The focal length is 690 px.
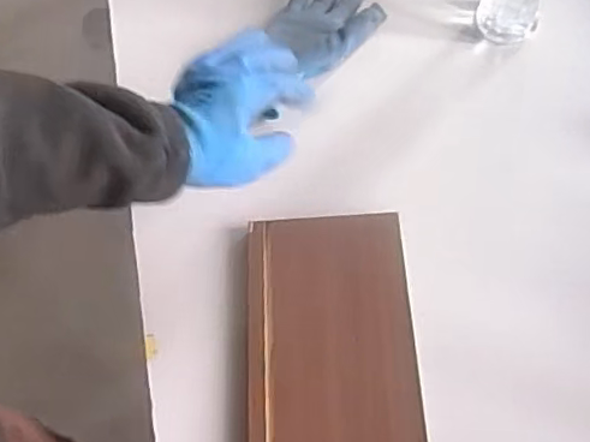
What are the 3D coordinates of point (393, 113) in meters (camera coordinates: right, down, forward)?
(0.104, -0.113, 0.711)

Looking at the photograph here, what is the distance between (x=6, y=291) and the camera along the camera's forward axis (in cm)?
162.4

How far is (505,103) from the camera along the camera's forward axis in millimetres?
720

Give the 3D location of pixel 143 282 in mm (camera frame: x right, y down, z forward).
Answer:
(-135, 55, 630)

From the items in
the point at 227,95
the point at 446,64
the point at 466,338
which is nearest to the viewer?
the point at 227,95

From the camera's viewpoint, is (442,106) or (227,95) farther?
(442,106)

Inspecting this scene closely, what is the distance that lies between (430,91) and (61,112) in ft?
1.358

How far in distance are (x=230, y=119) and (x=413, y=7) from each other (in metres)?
0.383

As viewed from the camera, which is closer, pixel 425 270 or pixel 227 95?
pixel 227 95

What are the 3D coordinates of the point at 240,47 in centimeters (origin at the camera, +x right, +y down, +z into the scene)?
(-4.4, -14.3, 56.4)

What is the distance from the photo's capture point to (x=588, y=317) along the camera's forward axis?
590 mm

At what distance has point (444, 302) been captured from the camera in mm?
609

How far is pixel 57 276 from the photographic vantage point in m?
1.643

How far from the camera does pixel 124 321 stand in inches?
64.27

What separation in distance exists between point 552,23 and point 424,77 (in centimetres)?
17.1

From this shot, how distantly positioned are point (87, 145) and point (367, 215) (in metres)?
0.280

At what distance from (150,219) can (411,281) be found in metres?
0.250

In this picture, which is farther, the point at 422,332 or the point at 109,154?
the point at 422,332

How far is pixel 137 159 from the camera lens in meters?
0.460

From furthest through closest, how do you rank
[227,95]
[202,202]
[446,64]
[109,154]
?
1. [446,64]
2. [202,202]
3. [227,95]
4. [109,154]

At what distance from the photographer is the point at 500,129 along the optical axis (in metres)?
0.701

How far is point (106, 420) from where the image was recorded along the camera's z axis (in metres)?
1.542

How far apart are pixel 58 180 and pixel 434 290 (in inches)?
13.22
